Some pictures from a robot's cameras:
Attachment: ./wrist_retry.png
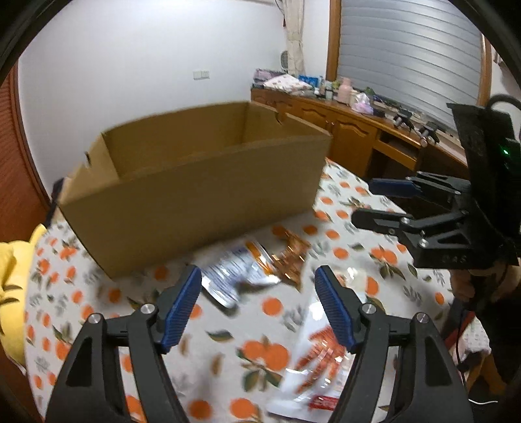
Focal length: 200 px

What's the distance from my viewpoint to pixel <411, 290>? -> approximately 192 millimeters
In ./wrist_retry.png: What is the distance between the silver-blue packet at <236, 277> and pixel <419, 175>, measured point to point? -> approximately 217 millimeters
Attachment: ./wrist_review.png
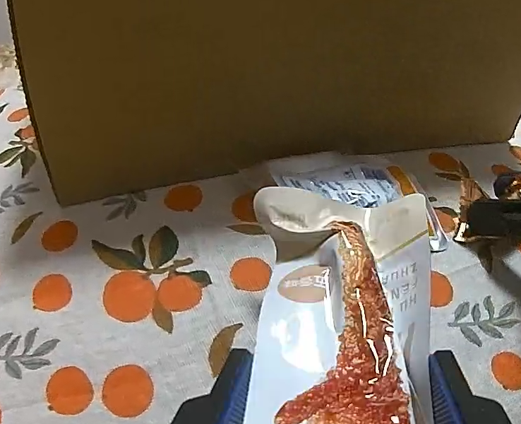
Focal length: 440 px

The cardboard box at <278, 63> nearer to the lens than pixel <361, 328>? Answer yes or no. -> no
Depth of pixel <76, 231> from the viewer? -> approximately 204 millimeters
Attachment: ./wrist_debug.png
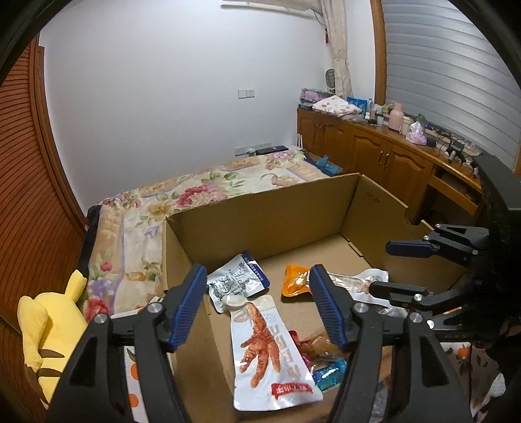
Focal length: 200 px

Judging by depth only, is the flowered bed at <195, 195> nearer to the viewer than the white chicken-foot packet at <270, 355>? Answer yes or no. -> no
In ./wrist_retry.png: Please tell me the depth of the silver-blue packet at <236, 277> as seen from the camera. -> approximately 193 millimeters
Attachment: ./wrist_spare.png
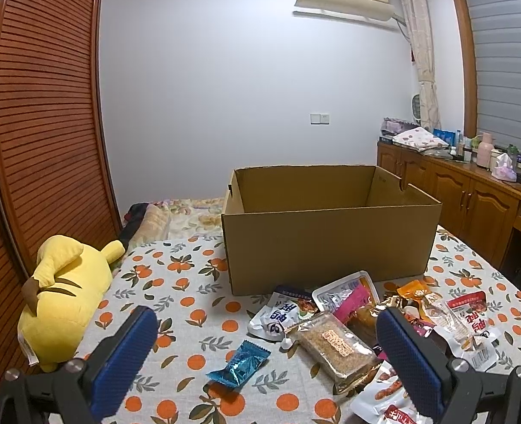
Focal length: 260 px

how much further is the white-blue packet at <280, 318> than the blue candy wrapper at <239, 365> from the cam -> approximately 58 millimeters
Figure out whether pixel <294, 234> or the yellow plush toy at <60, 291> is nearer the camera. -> pixel <294, 234>
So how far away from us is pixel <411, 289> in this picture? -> approximately 288 millimeters
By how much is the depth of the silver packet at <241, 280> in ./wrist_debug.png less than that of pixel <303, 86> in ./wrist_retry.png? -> 1268 millimeters
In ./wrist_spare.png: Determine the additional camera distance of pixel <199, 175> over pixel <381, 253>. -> approximately 1845 millimeters
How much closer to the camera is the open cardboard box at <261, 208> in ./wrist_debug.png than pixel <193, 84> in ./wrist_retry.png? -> 1335 millimeters
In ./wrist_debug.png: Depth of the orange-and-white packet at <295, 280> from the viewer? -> approximately 269 millimeters
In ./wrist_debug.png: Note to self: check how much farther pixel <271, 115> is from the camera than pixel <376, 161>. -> approximately 605 millimeters
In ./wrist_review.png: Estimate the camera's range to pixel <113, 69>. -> approximately 174 millimeters
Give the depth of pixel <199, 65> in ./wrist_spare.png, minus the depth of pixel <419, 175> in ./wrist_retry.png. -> 1686 millimeters
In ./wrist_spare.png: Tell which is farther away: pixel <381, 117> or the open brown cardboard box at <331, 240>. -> pixel <381, 117>
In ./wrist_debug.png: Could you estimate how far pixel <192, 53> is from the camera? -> approximately 1228 millimeters
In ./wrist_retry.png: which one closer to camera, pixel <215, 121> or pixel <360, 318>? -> pixel <360, 318>
